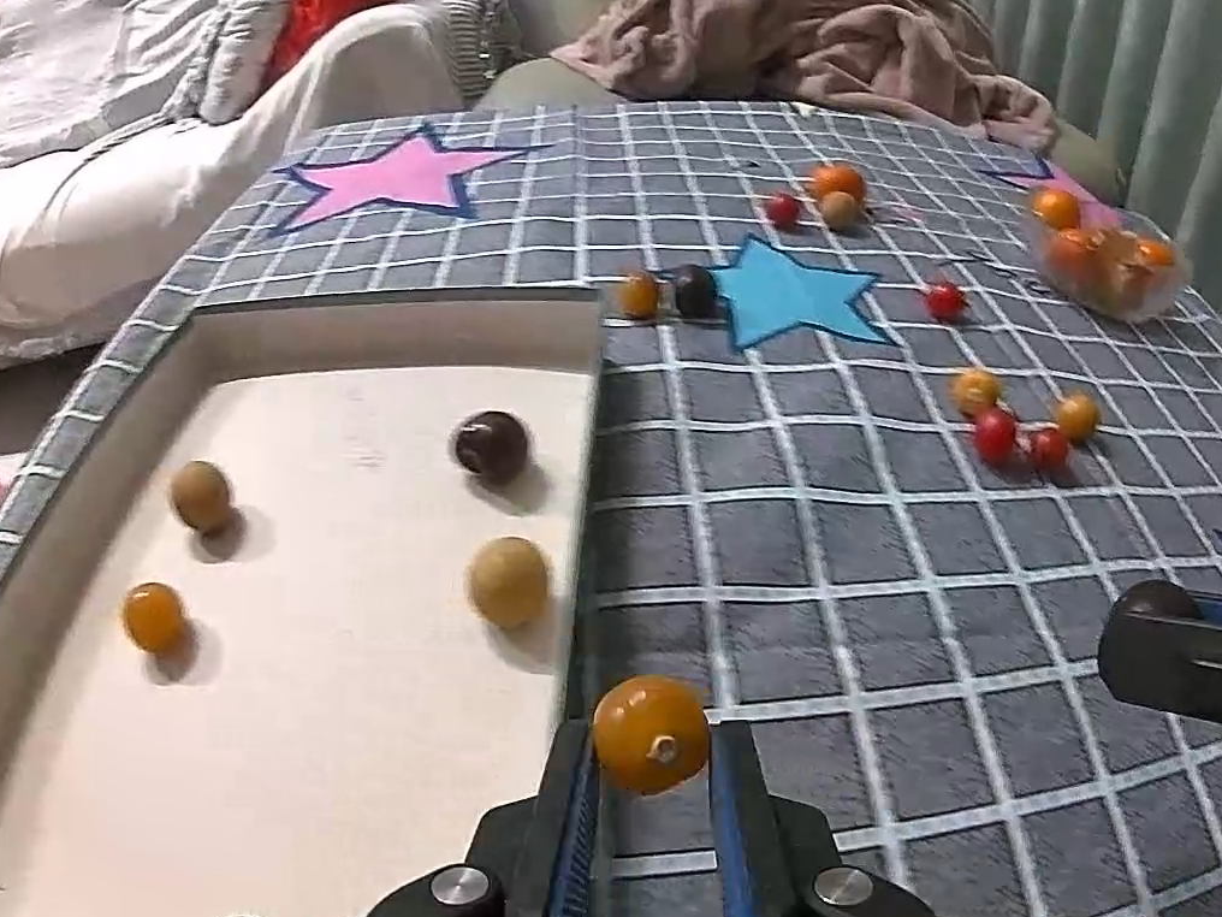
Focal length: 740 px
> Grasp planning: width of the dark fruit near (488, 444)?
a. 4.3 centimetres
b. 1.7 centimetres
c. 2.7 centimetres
c
